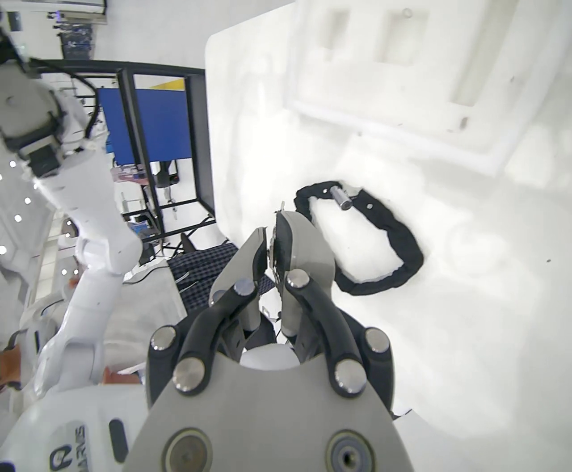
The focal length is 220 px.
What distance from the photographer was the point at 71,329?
0.443 m

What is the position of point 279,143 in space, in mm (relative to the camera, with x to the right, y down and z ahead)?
(3, -180, 455)

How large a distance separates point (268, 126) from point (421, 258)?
1.269 feet

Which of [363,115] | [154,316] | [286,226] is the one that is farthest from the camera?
[154,316]

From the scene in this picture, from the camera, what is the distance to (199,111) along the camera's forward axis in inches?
44.12

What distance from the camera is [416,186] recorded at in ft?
0.894

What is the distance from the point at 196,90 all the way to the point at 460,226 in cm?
125.5

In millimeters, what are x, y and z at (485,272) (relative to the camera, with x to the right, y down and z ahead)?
(246, 53, 235)

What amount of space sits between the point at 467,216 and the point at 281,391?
292mm

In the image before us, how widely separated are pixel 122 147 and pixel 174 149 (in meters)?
0.444

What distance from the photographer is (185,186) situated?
2.813 m

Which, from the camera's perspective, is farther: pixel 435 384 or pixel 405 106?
pixel 435 384

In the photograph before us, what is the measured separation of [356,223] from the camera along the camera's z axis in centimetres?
35.9

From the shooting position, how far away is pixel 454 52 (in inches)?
7.21

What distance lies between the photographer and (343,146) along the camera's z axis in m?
0.340

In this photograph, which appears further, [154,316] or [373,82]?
[154,316]

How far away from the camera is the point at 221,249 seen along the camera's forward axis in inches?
41.71
